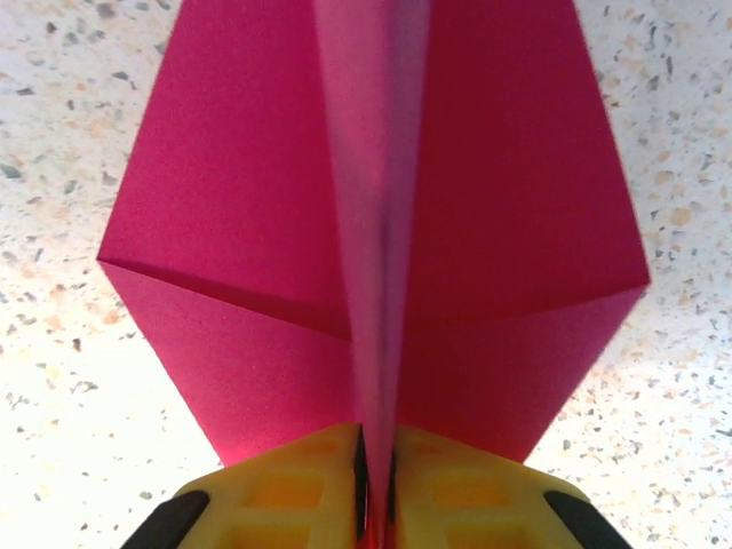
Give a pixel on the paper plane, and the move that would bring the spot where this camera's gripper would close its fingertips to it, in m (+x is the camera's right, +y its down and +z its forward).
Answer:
(229, 228), offset (-0.030, -0.045, 0.001)

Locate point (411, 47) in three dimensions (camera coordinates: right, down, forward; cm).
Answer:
(0.8, -4.3, 8.3)

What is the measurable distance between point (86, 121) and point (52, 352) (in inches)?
2.29

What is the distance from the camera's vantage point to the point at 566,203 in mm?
92

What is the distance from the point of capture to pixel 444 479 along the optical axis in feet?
0.226

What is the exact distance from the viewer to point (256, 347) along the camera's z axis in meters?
0.099

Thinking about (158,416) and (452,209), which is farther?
(158,416)

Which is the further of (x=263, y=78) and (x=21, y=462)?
(x=21, y=462)

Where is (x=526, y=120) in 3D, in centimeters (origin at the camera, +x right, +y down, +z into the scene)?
(3.1, -3.1, 8.7)

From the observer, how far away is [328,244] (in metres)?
0.093

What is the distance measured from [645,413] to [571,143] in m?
0.075

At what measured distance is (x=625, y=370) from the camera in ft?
0.367

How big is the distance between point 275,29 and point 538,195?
6.1 centimetres

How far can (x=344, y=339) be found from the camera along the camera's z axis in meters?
0.097

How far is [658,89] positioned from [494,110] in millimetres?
36

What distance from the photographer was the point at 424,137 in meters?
0.087

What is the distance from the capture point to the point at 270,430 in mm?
109
